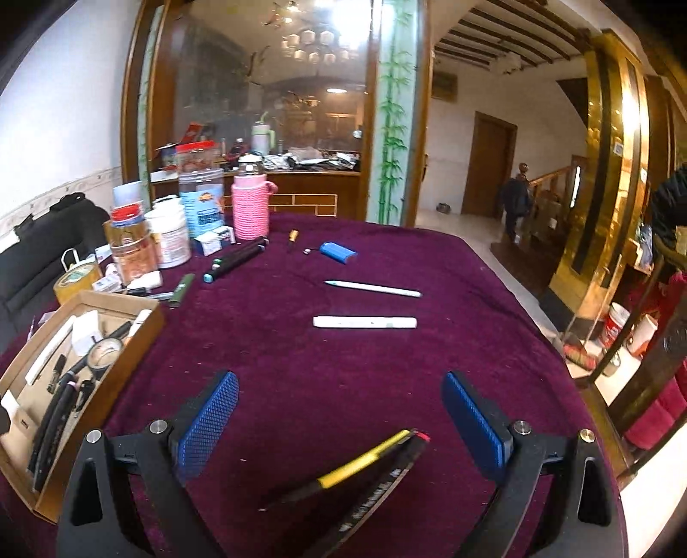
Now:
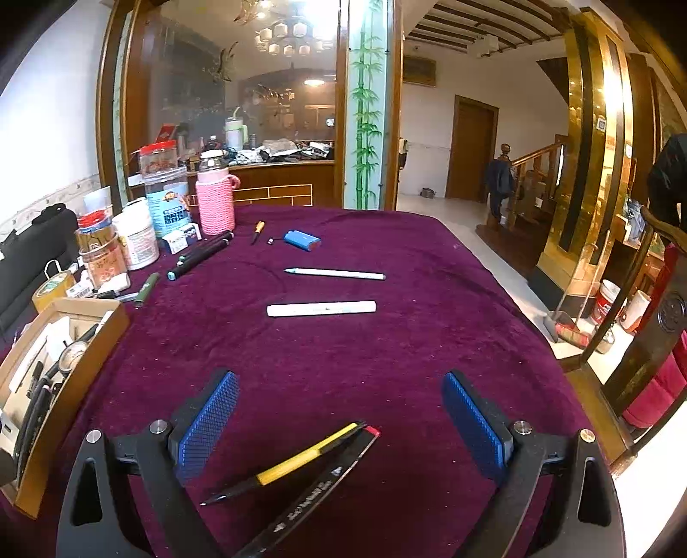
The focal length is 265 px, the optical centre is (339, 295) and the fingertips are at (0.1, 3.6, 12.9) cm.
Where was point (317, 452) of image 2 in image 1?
[375, 456]
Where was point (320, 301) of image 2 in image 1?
[363, 314]
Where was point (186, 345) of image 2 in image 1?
[231, 351]
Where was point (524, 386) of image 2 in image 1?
[547, 404]
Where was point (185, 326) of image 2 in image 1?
[228, 331]
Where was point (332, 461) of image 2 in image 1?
[390, 464]
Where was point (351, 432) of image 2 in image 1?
[405, 438]
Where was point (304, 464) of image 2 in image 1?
[363, 467]
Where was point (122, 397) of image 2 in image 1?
[162, 400]
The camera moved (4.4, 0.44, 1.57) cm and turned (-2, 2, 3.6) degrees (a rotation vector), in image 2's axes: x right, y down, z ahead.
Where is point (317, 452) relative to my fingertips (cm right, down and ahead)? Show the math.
Match in image 1: (375, 456)
Lens distortion: too large to triangulate
Depth ≈ 16.1 cm
Right of the camera ≈ -1.5 cm
Down from the camera ≈ 11.0 cm
From the fingertips = (right, down, depth) - fingertips = (-1.5, 11.0, 16.1) - (0.1, 3.6, 12.9) = (-1.6, 7.4, 3.2) cm
Between the fingers? no
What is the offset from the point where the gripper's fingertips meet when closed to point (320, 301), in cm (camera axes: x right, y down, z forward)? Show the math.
Match in image 1: (363, 314)
Lens distortion: small
Without the rotation = (363, 314) rotated by (2, -2, -3.6) degrees = (355, 303)
Parallax in x = 355 - 320 = 35 px
Pixels from centre = 355 - 339 = 16 px
Depth = (focal length × move right - pixels from centre × move ahead) / parallax = (265 × 4.4 - 16 × 1.57) / 35 = (1166 - 25.12) / 35 = 1140.88 / 35 = 32.6 cm
Right of the camera = (x - centre x) × depth / focal length = (320 - 339) × 32.6 / 265 = -2.3 cm
Down from the camera = (y - centre y) × depth / focal length = (301 - 295) × 32.6 / 265 = 0.7 cm
From the fingertips = (right, down, depth) - fingertips = (-2.3, 0.7, 32.6) - (0.1, 3.6, 12.9) = (-2.4, -2.9, 19.7) cm
Between the fingers? no
